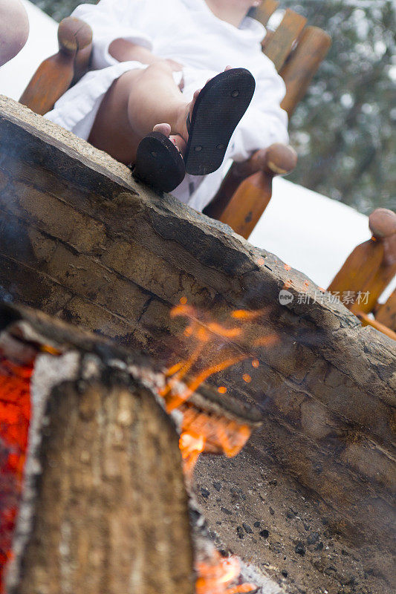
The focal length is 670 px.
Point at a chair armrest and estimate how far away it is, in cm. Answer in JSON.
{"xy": [59, 66], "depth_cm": 178.9}
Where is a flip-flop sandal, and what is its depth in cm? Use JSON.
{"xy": [217, 119], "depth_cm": 144.4}
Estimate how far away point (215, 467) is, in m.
1.596
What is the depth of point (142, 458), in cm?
101.9
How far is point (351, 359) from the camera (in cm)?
155.4
